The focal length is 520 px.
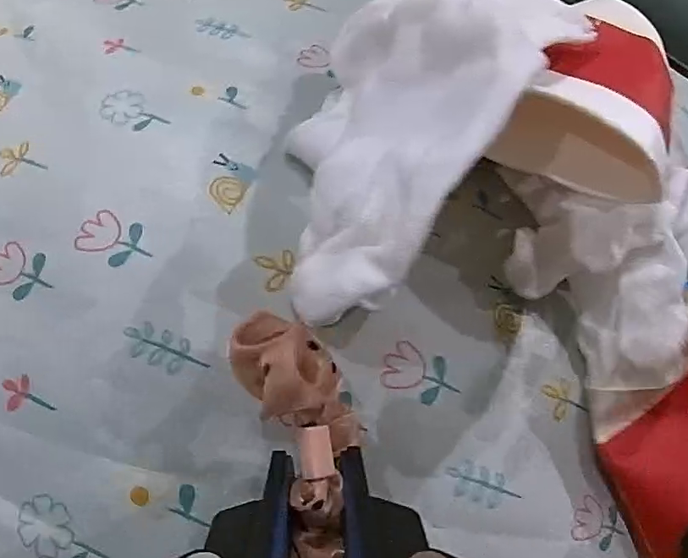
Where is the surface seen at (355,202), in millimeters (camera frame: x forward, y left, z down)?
(104, -2, -15)

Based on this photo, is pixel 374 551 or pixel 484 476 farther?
pixel 484 476

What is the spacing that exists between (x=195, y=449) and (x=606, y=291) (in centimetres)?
13.0

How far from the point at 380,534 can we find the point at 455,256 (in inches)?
4.13

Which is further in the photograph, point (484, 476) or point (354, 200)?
point (484, 476)

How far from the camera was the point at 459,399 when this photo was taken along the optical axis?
148 mm

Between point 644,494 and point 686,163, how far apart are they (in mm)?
185

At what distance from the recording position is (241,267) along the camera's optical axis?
0.15 metres

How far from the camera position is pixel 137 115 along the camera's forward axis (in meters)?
0.17

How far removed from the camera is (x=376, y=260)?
94 mm

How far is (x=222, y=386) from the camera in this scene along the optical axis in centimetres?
13.4

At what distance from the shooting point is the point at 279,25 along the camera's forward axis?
0.20m

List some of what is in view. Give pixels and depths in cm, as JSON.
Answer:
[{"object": "pink dotted scrunchie", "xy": [293, 369], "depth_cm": 10.6}]

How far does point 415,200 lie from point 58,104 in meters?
0.14

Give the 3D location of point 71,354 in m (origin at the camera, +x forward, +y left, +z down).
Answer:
(0.127, 0.074, 0.019)

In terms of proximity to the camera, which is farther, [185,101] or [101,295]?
[185,101]

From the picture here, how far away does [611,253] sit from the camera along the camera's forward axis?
14.5 centimetres

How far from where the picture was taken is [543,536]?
13.5cm
